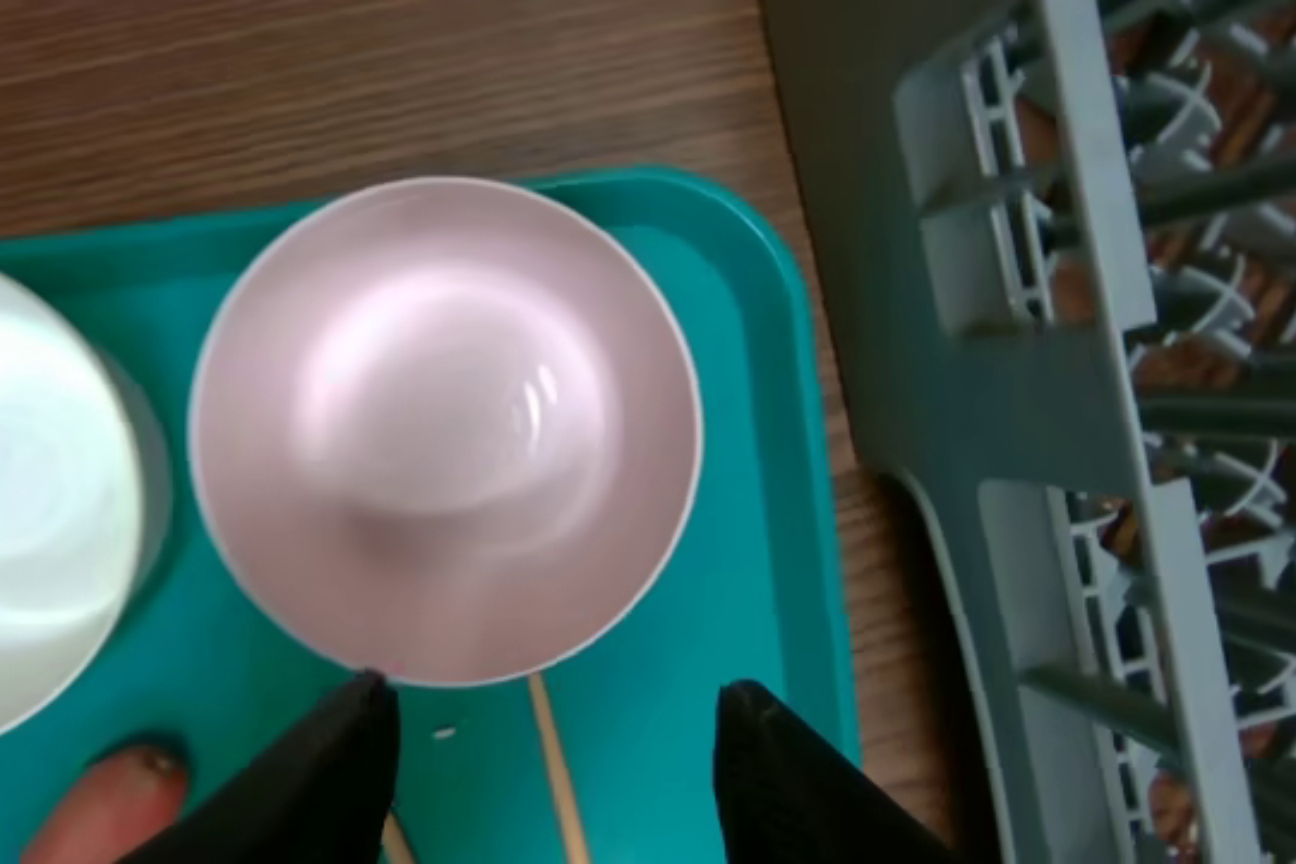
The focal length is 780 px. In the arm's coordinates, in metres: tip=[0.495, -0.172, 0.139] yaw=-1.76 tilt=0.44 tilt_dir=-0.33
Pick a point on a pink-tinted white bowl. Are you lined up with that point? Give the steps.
Pink-tinted white bowl: pixel (442, 430)
Where the gripper would land: (524, 547)
Error right in the image ≈ -0.023 m
Error up in the image ≈ 0.031 m
Image right, in the arm's axes = (cos(yaw), sin(yaw)) = (cos(-1.76), sin(-1.76)) = (-0.188, -0.982)
Image up, in the arm's axes = (-sin(yaw), cos(yaw)) = (0.982, -0.188)
Move = error right × image right + error up × image up = -0.023 × (-0.188, -0.982) + 0.031 × (0.982, -0.188) = (0.035, 0.017) m
New position = tip + move = (0.495, -0.172) + (0.035, 0.017) = (0.530, -0.155) m
Length of the move = √(0.035² + 0.017²) = 0.039 m
Lined up (within 0.02 m)? 0.039 ≥ 0.02, so no
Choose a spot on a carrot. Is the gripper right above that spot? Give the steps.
Carrot: pixel (104, 805)
Where the gripper would land: (524, 547)
Error right in the image ≈ -0.110 m
Error up in the image ≈ -0.068 m
Image right, in the arm's axes = (cos(yaw), sin(yaw)) = (cos(-1.76), sin(-1.76)) = (-0.188, -0.982)
Image up, in the arm's axes = (-sin(yaw), cos(yaw)) = (0.982, -0.188)
Move = error right × image right + error up × image up = -0.110 × (-0.188, -0.982) + (-0.068) × (0.982, -0.188) = (-0.046, 0.121) m
New position = tip + move = (0.495, -0.172) + (-0.046, 0.121) = (0.449, -0.051) m
Length of the move = √((-0.046)² + 0.121²) = 0.129 m
Lined up (within 0.02 m)? 0.129 ≥ 0.02, so no
